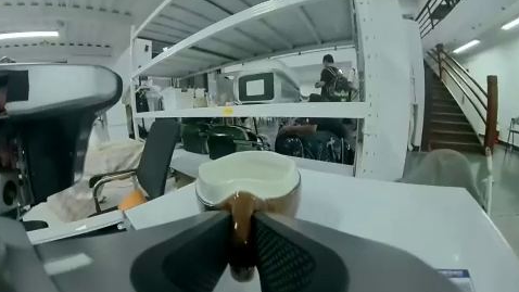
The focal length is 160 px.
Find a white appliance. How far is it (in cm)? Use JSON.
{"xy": [266, 81], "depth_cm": 78.4}
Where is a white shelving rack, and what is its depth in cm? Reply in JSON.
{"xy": [258, 25], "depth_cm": 70.5}
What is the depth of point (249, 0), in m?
1.043
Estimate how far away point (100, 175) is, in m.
0.788
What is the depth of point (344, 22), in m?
0.641
